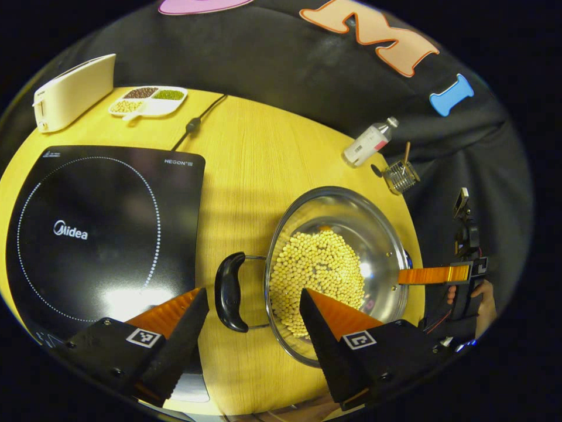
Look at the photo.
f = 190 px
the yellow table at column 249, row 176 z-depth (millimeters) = 290
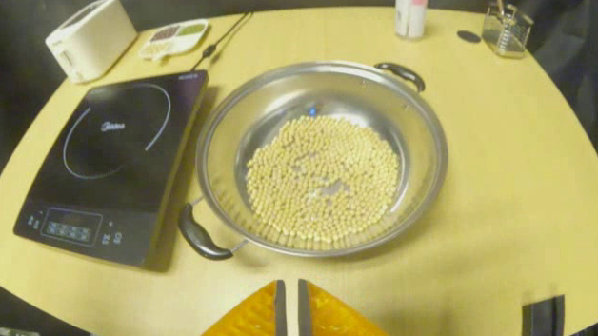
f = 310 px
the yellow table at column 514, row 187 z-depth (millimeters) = 315
